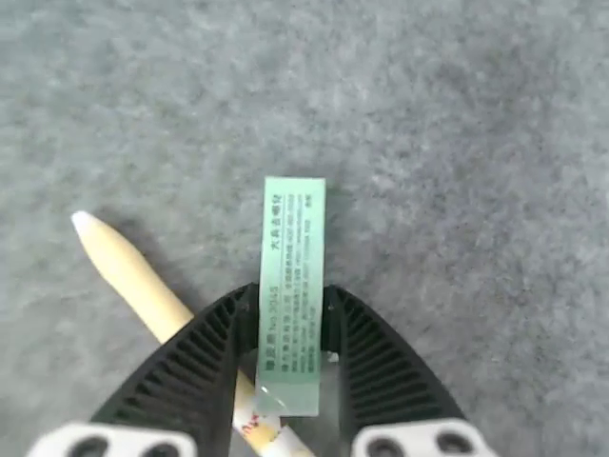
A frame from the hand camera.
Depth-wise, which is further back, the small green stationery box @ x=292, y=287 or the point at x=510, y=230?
It would be the point at x=510, y=230.
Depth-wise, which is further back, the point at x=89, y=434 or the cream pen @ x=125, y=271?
It would be the cream pen @ x=125, y=271.
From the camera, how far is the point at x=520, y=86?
The point at x=520, y=86 sits about 14.3 centimetres away.
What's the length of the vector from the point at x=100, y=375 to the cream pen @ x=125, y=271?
That's roughly 3.2 centimetres.
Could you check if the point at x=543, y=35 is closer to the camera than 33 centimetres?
yep
